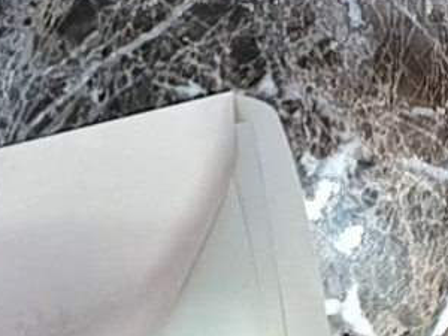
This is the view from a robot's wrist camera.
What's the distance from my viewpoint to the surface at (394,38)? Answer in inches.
Approximately 5.9 inches
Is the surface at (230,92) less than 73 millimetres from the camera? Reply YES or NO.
NO
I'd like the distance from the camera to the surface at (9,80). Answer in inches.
Approximately 4.6 inches
